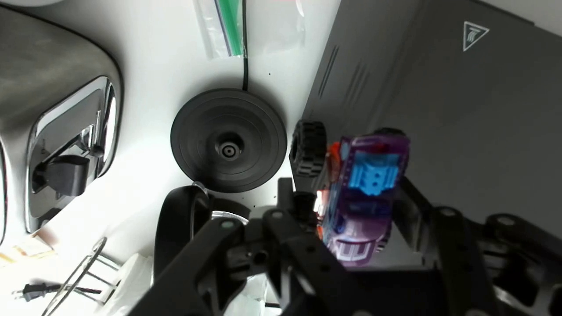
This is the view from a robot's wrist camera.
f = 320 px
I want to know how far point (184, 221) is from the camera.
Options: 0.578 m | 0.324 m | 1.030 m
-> 0.324 m
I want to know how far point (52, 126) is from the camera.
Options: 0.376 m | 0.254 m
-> 0.254 m
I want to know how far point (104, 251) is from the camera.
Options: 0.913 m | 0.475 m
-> 0.475 m
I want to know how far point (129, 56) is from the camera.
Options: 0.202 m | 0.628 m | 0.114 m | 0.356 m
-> 0.356 m
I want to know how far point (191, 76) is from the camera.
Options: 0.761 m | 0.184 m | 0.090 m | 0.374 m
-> 0.374 m
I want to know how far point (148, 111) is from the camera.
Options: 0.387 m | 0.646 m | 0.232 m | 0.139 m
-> 0.387 m
